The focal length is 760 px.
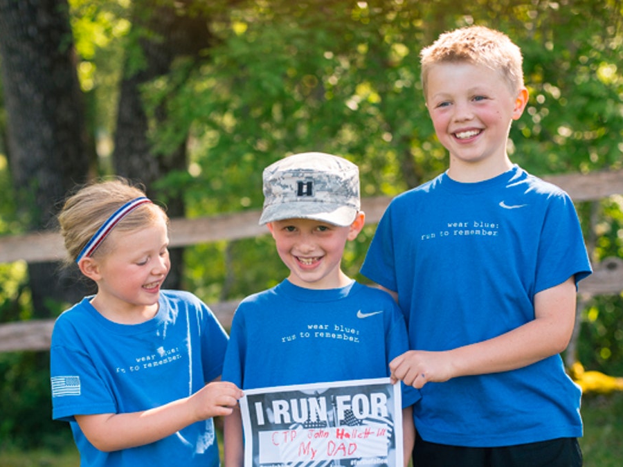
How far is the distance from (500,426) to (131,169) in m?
5.65

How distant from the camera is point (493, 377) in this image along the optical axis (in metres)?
2.29

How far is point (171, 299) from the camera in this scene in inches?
101

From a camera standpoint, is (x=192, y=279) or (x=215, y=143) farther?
(x=192, y=279)

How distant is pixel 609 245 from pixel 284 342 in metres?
5.38

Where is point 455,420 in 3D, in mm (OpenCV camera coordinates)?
(445, 578, 2323)

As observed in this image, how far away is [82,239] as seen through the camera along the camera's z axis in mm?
2449

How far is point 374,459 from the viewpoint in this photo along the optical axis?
2226mm

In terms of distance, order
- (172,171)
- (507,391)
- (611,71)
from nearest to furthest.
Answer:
1. (507,391)
2. (611,71)
3. (172,171)

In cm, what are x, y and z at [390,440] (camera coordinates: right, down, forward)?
(24, 61, 224)

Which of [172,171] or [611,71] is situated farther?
[172,171]

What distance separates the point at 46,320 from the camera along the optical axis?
20.1 ft

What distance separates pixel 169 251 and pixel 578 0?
4153 millimetres

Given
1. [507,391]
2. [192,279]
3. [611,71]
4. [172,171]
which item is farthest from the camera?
[192,279]

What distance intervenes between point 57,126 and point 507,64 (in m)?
5.76

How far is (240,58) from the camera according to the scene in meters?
5.83

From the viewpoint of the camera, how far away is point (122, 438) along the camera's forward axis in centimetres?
228

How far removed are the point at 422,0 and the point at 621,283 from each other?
8.04 feet

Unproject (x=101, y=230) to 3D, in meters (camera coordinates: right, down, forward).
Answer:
(-0.67, -0.01, 2.41)

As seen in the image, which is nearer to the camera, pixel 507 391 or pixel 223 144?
pixel 507 391

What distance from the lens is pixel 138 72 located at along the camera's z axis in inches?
282

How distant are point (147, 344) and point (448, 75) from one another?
1.27 metres

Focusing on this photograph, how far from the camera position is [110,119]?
14836 mm
